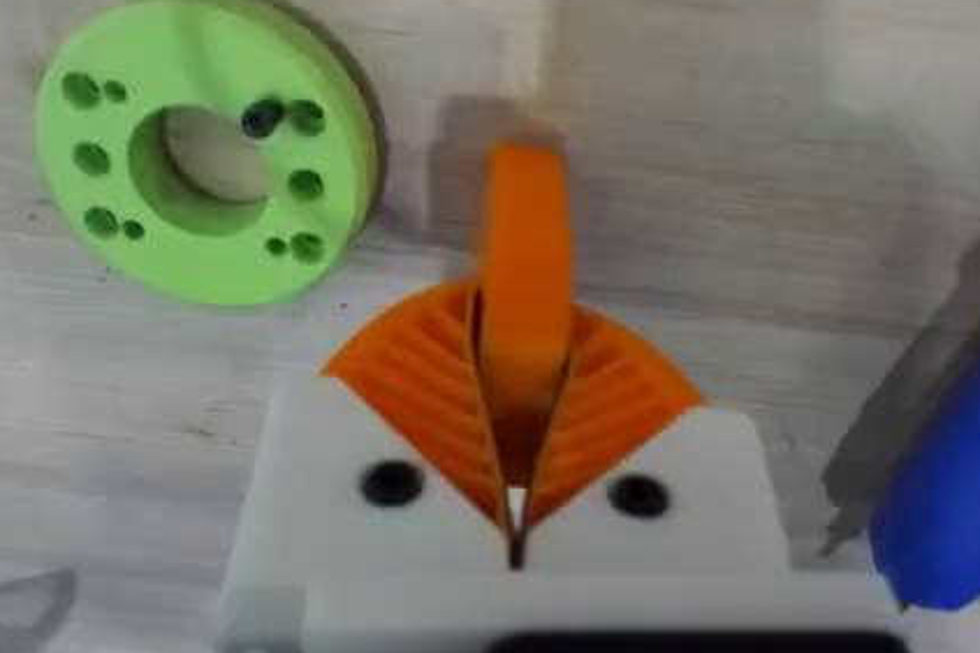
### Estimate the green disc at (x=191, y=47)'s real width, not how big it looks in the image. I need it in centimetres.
about 8.6cm

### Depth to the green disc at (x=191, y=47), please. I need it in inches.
about 8.1in

